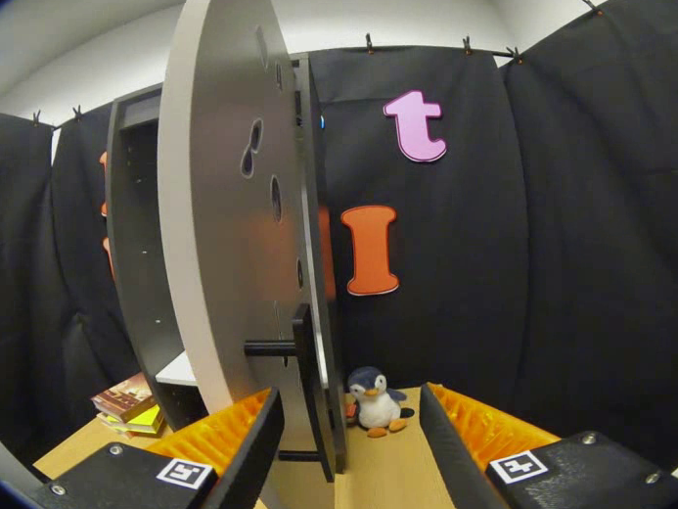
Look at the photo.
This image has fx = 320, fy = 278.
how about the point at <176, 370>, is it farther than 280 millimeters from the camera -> Yes
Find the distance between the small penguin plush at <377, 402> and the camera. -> 738 millimeters
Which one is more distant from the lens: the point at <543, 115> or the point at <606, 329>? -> The point at <543, 115>
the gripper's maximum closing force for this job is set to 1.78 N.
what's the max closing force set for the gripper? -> the max closing force is set to 1.78 N.
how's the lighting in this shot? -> fairly bright and even indoor light
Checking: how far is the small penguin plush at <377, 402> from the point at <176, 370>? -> 499 millimeters
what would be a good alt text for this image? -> a robot gripper in front of an open grey cabinet, with a plush toy and books nearby.
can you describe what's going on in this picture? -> a gripper with two orange-padded fingers is facing a tall grey cabinet with its door swung open, standing on a wooden surface. a penguin plush sits to the right of the cabinet and a few books are stacked on the left. black curtains hang behind it all, with colourful letter shapes stuck on them.
